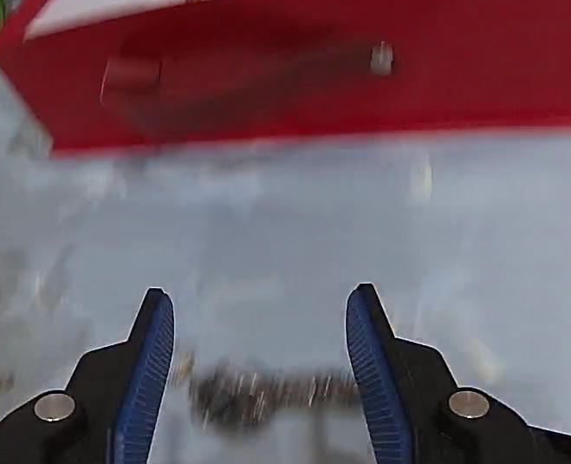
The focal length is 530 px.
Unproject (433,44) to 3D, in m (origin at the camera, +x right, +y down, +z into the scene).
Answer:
(0.064, -0.079, 0.214)

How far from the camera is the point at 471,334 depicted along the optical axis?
0.185m

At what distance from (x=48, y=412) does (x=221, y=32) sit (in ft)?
0.640

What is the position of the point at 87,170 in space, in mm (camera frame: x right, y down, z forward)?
(-120, -36, 310)

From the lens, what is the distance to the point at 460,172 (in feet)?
0.774

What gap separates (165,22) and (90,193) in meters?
0.113

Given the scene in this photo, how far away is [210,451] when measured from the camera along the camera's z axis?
0.581ft

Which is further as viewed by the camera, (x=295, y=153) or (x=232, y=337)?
(x=295, y=153)

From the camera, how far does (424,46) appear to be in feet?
0.708

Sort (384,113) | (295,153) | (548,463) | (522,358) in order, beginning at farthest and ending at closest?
(295,153) > (384,113) > (522,358) > (548,463)

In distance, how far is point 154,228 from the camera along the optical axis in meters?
0.262

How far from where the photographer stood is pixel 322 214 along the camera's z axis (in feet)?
0.794

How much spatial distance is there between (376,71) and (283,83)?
0.138 feet

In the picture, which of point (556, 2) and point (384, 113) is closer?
point (556, 2)

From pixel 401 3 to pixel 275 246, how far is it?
0.117 meters

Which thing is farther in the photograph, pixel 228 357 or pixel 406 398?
pixel 228 357

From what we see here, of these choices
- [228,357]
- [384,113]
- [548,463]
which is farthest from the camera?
[384,113]

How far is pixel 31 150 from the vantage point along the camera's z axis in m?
0.347

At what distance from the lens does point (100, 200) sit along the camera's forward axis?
28.8 centimetres

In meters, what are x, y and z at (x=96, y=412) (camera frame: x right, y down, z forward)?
(-0.030, 0.030, 0.080)

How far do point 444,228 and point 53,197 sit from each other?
8.74 inches

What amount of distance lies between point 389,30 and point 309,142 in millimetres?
79

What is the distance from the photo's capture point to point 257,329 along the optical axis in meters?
0.209
